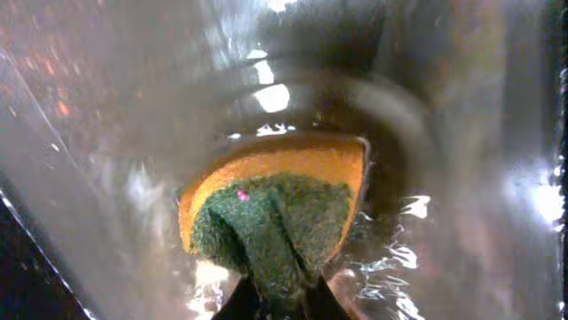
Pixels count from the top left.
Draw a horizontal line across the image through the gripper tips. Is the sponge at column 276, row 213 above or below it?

above

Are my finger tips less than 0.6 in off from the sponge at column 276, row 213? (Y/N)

N

